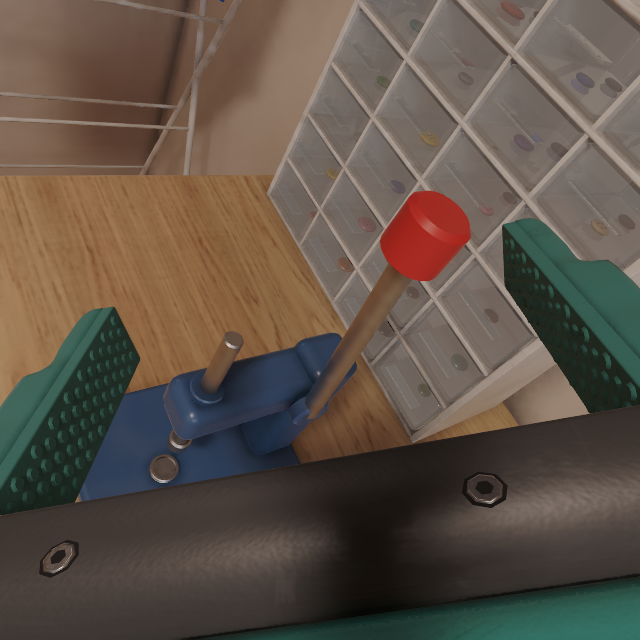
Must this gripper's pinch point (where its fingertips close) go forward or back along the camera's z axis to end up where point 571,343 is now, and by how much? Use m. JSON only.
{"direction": "back", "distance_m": 0.046}

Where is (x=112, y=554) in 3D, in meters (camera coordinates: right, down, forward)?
(-0.024, 0.027, 0.061)

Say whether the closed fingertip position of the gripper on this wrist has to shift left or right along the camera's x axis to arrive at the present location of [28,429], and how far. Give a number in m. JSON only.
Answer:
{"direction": "left", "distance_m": 0.058}

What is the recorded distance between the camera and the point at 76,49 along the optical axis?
1179 mm

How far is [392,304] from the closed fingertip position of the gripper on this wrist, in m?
0.121

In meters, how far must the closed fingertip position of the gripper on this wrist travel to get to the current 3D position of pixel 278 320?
0.471

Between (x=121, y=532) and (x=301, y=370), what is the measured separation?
32.3 centimetres

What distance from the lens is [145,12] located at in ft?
3.879

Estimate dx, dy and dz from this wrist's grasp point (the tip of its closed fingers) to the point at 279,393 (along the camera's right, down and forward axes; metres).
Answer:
(-0.025, 0.059, 0.216)

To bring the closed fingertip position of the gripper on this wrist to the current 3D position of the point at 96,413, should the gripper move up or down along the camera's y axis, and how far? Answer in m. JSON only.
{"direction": "down", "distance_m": 0.030}

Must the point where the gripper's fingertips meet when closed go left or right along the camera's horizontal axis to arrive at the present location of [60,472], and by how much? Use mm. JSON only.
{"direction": "left", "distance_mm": 53}

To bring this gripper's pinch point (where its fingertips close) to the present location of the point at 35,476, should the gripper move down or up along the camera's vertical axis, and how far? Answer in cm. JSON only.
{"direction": "down", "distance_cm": 3.8}

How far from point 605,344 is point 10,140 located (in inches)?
59.20

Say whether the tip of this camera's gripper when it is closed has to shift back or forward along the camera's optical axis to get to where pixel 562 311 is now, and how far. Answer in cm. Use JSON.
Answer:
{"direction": "back", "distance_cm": 4.5}

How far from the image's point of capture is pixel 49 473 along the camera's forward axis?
110mm

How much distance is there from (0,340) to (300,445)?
0.295 metres

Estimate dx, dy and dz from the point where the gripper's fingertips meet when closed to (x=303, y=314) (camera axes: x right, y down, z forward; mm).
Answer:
(-17, 0, 491)

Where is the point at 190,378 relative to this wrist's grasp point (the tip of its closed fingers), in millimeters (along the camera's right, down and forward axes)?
(-82, 45, 192)

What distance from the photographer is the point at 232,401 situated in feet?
1.141

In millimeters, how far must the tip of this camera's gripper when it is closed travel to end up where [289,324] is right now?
474
